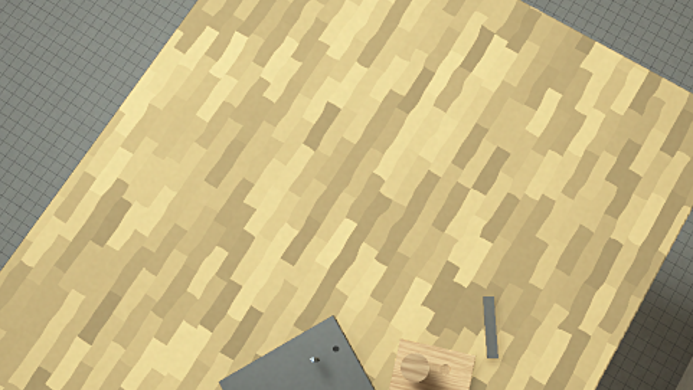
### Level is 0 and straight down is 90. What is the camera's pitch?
76 deg.

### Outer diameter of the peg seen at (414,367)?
3 cm.

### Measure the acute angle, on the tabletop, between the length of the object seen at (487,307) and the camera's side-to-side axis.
88 deg.

